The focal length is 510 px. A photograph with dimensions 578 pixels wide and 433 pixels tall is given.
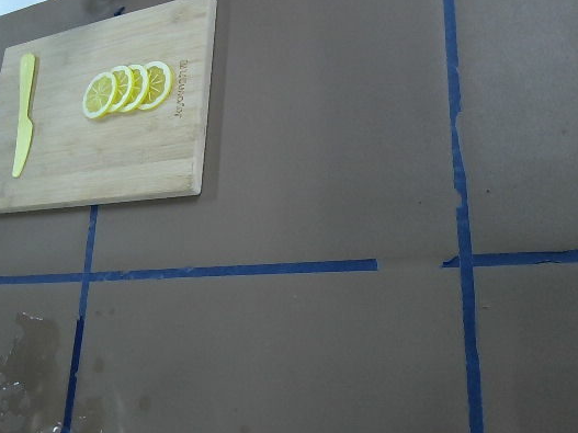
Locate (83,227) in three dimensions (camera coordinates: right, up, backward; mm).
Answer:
(-236, -13, -576)

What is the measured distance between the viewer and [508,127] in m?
0.43

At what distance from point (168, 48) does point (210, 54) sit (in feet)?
0.17

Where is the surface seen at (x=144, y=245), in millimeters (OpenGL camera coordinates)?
(-155, -30, -538)

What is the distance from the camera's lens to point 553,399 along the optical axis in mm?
369

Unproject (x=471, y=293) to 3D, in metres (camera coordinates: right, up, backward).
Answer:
(0.144, -0.061, -0.408)

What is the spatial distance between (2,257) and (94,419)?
0.24 meters

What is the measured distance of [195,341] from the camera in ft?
1.59

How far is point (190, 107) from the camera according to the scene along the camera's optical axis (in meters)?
0.54

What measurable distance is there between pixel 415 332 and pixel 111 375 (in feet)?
1.00

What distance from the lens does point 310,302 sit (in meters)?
0.46

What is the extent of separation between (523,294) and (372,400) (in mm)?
145

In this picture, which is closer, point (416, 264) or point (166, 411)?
point (416, 264)

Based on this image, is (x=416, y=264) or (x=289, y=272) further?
(x=289, y=272)

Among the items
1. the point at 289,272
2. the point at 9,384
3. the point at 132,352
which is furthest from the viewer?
the point at 9,384

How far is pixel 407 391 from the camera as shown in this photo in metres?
0.41

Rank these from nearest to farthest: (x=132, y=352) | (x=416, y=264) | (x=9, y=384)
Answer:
(x=416, y=264), (x=132, y=352), (x=9, y=384)

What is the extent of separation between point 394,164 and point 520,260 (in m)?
0.13

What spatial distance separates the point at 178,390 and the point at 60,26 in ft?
1.69

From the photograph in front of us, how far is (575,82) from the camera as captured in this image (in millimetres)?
419

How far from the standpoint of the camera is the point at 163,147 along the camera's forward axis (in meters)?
0.54

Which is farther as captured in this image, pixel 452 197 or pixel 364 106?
pixel 364 106

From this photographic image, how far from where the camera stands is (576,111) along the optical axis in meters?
0.41
